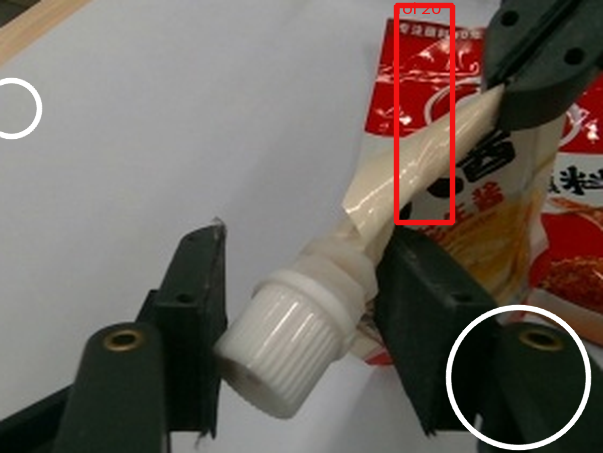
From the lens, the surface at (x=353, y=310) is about 8.8 centimeters away.
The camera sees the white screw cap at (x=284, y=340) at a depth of 8.2 centimeters.
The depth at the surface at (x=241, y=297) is 23.0 centimeters.
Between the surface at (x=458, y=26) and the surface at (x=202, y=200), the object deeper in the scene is the surface at (x=458, y=26).
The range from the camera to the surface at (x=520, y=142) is 11.8 centimeters.
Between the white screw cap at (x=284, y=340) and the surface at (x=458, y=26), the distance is 31.5 centimeters.
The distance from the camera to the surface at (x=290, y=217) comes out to 25.9 centimeters.
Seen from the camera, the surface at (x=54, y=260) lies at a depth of 24.3 centimeters.
